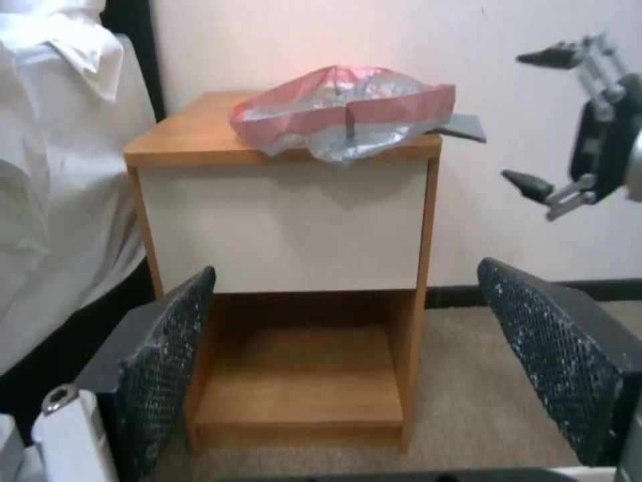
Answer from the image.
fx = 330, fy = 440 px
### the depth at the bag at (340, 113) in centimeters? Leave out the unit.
33.5

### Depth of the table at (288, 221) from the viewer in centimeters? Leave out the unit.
44.7

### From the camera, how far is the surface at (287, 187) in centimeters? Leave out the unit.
42.8

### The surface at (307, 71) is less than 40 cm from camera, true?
No.

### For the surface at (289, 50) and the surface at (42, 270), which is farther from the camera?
surface at (289, 50)

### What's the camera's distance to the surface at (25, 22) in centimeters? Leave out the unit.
41.7

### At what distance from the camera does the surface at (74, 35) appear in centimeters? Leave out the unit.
44.4

